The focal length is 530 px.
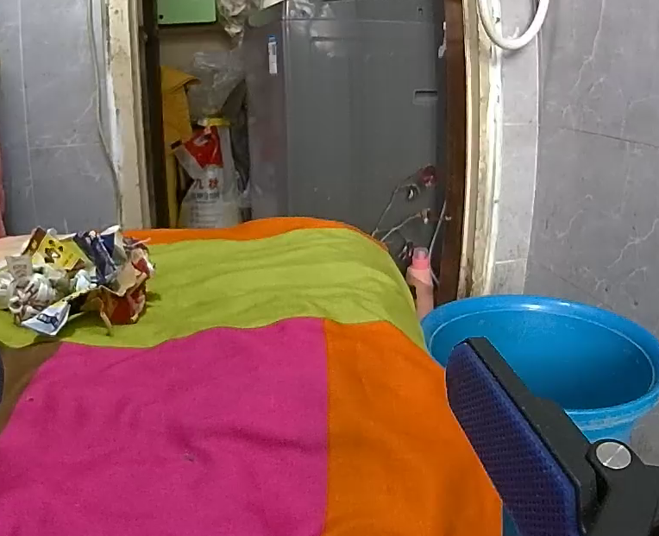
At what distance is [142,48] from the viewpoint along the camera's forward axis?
90.8cm

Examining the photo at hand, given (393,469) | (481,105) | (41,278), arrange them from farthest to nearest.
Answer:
1. (481,105)
2. (41,278)
3. (393,469)

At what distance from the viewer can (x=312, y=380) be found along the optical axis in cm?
27.8

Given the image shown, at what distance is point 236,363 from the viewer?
295 millimetres

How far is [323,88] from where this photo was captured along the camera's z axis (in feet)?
4.185

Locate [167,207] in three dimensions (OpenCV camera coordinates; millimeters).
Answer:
(-557, -205, 1763)

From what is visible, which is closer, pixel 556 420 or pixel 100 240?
pixel 556 420

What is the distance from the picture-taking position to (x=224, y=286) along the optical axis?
410 mm

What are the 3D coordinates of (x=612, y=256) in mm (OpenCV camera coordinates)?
(519, -1, 867)

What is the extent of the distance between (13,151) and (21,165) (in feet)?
0.099

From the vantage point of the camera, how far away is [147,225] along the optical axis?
96.4 cm

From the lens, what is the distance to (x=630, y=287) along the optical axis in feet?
2.710

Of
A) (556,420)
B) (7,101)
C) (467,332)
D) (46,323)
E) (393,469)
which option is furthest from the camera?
(7,101)

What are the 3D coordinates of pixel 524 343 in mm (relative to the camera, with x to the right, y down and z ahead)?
(236, 95, 608)

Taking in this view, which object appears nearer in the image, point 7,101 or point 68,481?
point 68,481

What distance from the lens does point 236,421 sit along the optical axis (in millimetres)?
253

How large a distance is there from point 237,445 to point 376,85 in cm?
121.5

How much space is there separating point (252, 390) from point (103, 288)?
0.143 metres

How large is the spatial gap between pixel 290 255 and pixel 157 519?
0.291m

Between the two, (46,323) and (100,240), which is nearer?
(46,323)

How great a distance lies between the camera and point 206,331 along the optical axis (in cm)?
32.0

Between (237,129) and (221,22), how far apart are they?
44.7 centimetres

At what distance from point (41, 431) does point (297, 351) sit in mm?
145
